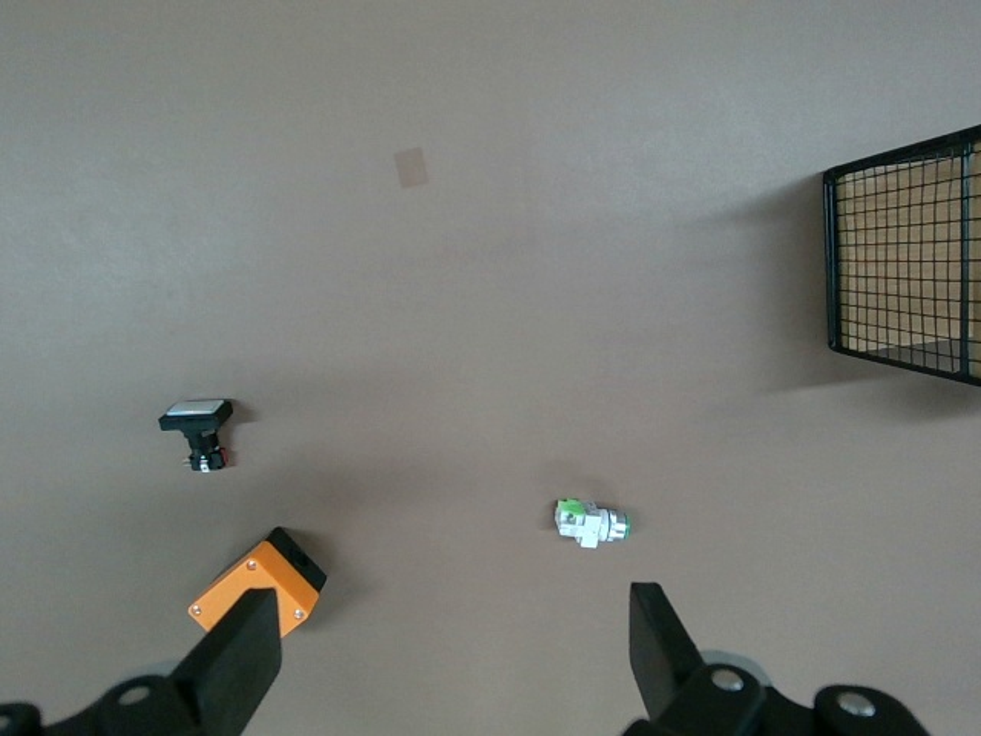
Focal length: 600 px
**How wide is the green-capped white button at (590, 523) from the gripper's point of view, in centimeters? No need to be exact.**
Approximately 4 centimeters.

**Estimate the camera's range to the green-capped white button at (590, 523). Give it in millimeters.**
I'd estimate 516 millimeters.

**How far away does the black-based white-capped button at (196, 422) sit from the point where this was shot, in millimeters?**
Looks like 492 millimeters.

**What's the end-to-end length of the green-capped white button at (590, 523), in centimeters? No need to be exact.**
It measures roughly 7 centimeters.

